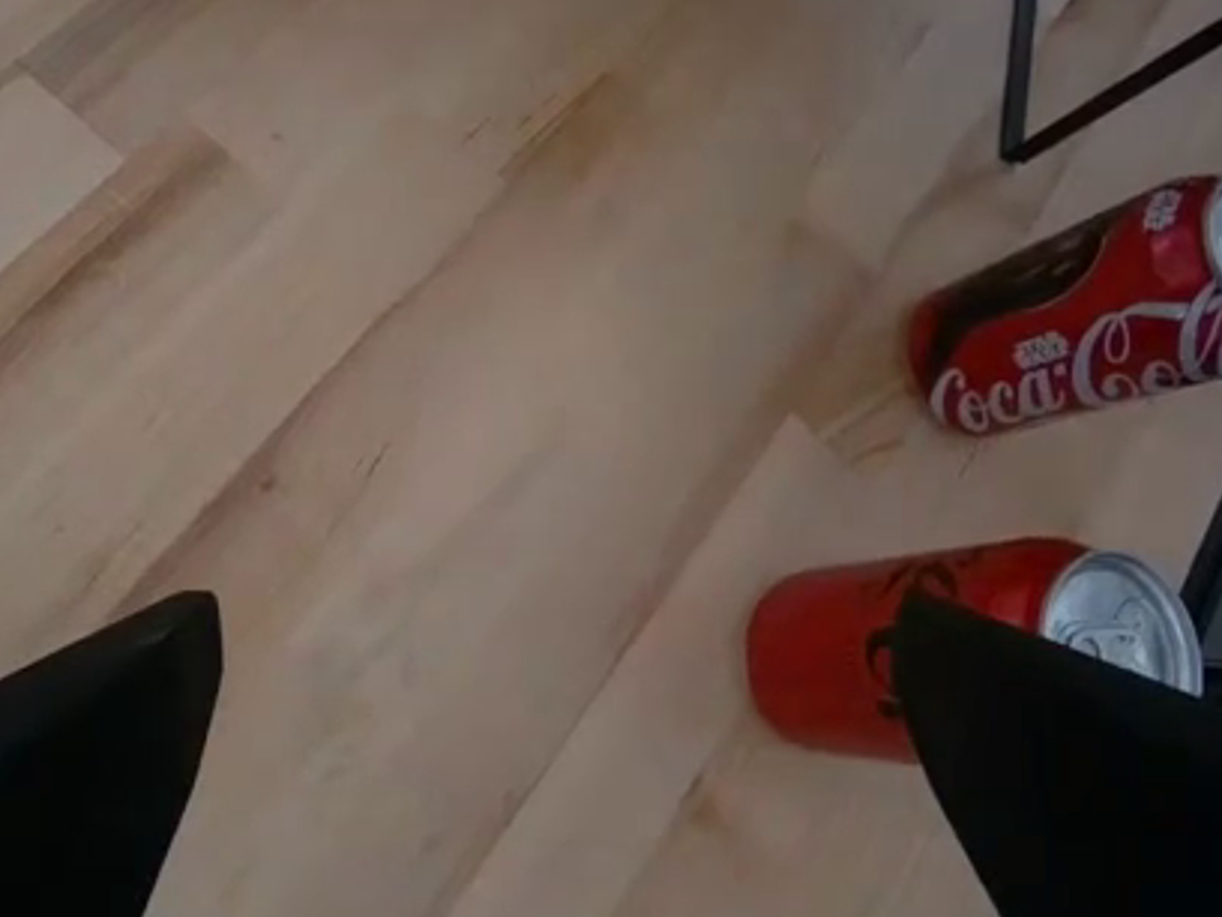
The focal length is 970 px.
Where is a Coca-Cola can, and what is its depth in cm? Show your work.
Position in the image: (1166, 295)
Opposite edges: (1092, 221), (1150, 395)
Size in pixels = √((1150 - 1092)² + (395 - 221)²) = 183 px
True size ≈ 6.0 cm
Depth = focal length · true size / size in pixels = 970 · 6.0 / 183 = 31.8 cm
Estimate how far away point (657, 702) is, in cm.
33.4
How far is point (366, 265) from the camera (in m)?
0.329
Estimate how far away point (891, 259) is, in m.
0.404
